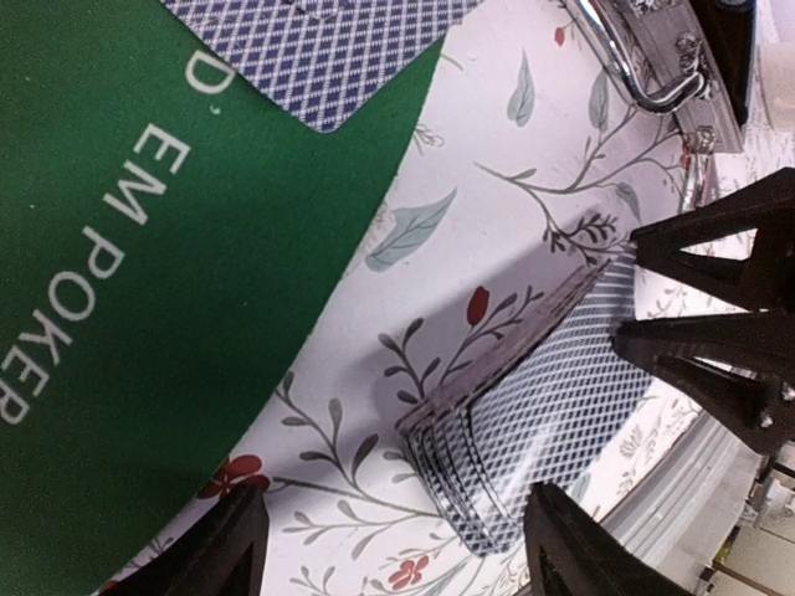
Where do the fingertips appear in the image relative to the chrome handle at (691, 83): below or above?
below
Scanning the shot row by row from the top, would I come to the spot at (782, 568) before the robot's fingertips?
no
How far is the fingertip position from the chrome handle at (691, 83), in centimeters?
19.2
